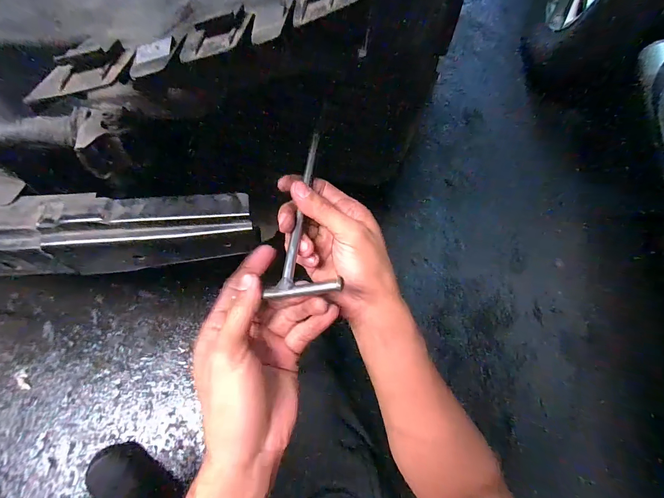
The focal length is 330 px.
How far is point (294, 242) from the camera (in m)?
0.29
